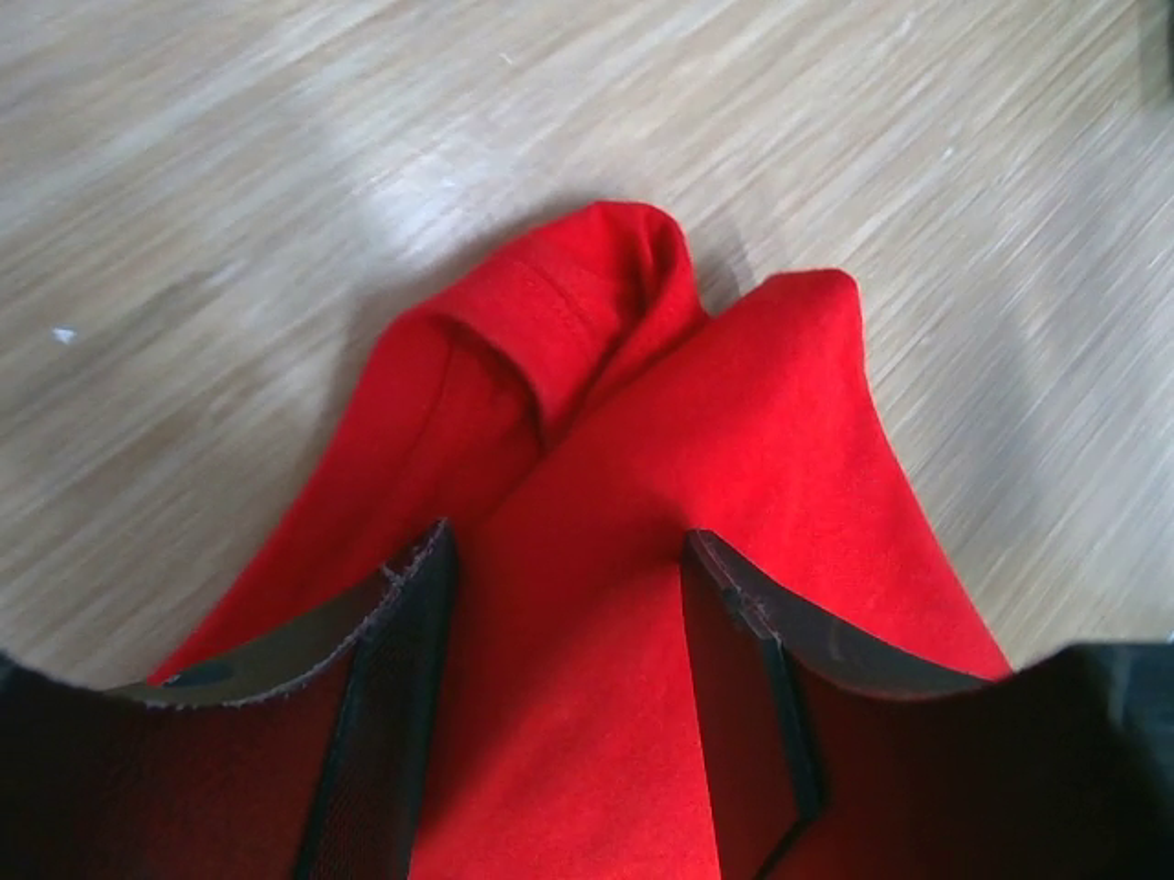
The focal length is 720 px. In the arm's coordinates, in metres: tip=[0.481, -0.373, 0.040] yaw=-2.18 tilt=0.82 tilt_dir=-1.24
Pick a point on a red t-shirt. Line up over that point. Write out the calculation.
Red t-shirt: at (560, 404)
Going straight down, the gripper lands at: (572, 532)
Offset right in the image ≈ 0.000 m
Offset up in the image ≈ 0.026 m
Image right, in the arm's axes = (cos(yaw), sin(yaw)) = (cos(-2.18), sin(-2.18)) = (-0.572, -0.820)
Image up, in the arm's axes = (-sin(yaw), cos(yaw)) = (0.820, -0.572)
Move = offset right × image right + offset up × image up = 0.000 × (-0.572, -0.820) + 0.026 × (0.820, -0.572) = (0.021, -0.015) m
Target = tip + move = (0.481, -0.373) + (0.021, -0.015) = (0.502, -0.388) m
Length of the move = √(0.021² + (-0.015)²) = 0.026 m
Lined up to begin with (within 0.02 m)? 0.026 ≥ 0.02, so no
